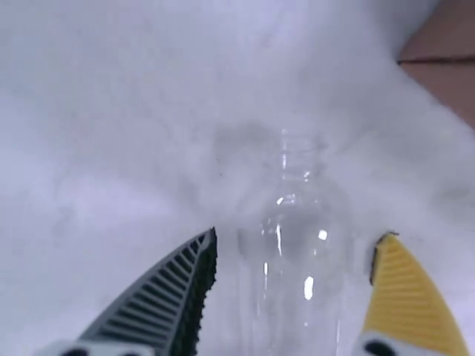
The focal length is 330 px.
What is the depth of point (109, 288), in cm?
14.8
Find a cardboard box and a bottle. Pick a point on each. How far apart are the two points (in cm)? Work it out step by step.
Cardboard box: at (438, 57), depth ≈ 10.8 cm
Bottle: at (294, 240), depth ≈ 14.9 cm
Offset in the image plane ≈ 7.7 cm
Depth offset = 14.9 - 10.8 = 4.1 cm
Distance = √(offset in the image plane² + depth offset²) = √(7.7² + 4.1²) = 8.7 cm
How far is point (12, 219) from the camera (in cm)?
13.4
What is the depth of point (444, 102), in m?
0.135
